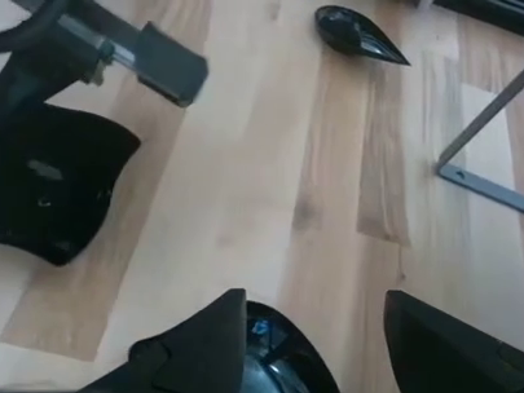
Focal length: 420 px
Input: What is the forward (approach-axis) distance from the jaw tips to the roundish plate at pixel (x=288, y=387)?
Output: 6.8 centimeters
